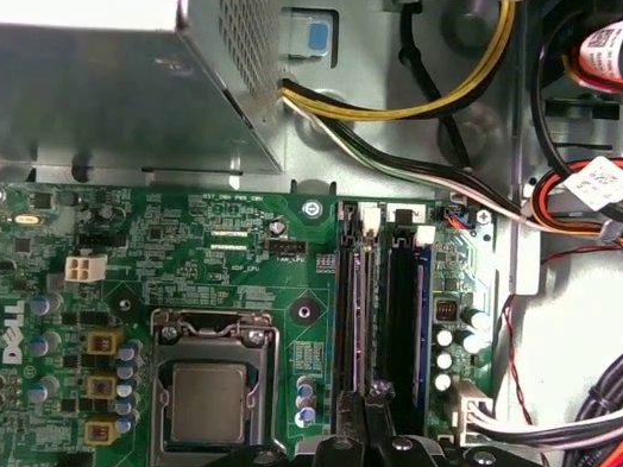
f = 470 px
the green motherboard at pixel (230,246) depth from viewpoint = 200 mm
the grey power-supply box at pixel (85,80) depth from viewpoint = 81 mm
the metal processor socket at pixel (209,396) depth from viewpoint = 195 mm
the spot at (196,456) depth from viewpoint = 195 mm
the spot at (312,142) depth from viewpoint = 209 mm
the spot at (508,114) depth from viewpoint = 207 mm
